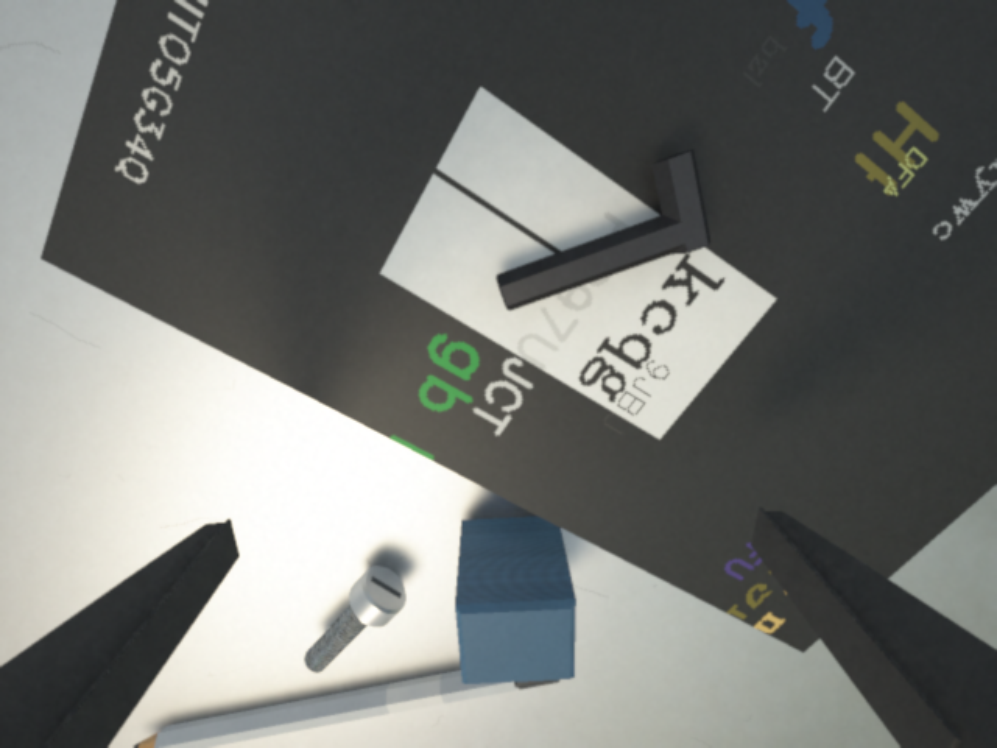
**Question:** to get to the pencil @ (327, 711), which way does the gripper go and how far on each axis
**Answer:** left 5.5 centimeters; down 10.3 centimeters; forward 4.1 centimeters

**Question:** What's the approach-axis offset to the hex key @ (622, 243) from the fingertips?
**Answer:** 1.5 centimeters

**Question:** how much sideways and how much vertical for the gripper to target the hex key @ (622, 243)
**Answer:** right 2.2 centimeters; up 4.8 centimeters

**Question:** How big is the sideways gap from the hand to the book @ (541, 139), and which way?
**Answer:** right 0.8 centimeters

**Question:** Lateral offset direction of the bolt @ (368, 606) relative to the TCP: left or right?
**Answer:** left

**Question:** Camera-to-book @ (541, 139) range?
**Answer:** 8.3 centimeters

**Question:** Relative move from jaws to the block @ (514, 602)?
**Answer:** right 0.4 centimeters; down 3.2 centimeters; forward 1.6 centimeters

